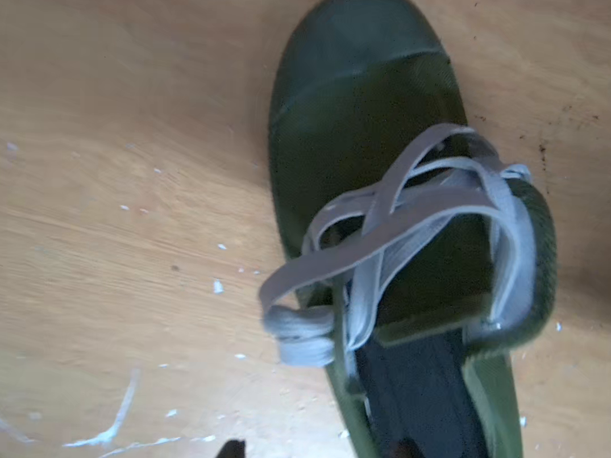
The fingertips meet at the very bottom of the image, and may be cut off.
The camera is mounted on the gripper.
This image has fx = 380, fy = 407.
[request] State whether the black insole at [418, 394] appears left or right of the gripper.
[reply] right
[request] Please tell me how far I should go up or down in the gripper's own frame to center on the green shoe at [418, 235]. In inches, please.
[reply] 1.1 in up
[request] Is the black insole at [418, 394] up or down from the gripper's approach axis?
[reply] down
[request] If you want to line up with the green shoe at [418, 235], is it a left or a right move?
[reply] right
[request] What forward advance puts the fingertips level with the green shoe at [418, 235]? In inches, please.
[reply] 2.3 in
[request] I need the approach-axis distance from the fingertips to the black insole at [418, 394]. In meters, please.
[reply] 0.059 m
